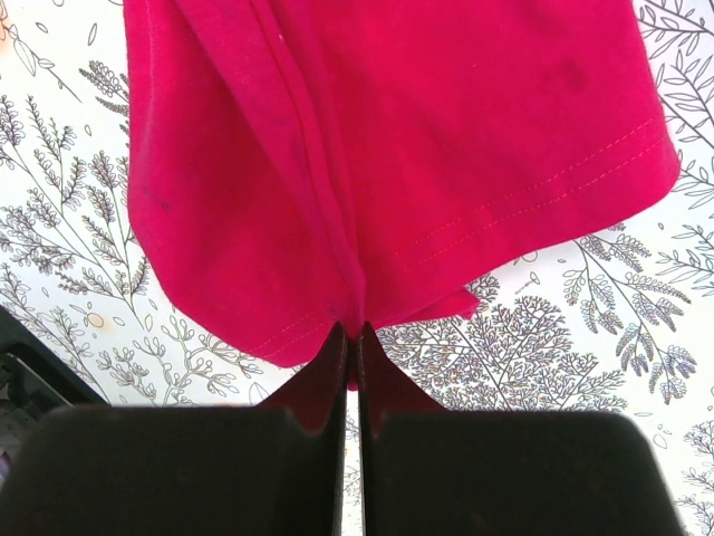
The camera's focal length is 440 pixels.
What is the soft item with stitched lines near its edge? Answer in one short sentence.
It is a piece of fabric, possibly a garment.

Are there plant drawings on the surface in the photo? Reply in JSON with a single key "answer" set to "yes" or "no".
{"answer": "yes"}

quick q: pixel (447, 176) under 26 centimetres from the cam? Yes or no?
Yes.

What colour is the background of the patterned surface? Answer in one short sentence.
The background of the patterned surface is white.

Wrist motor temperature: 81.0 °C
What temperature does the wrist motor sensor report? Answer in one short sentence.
The wrist motor temperature is 81.0 °C.

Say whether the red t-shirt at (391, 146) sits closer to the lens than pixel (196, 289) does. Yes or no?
Yes.

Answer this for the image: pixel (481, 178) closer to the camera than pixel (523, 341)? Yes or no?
Yes.

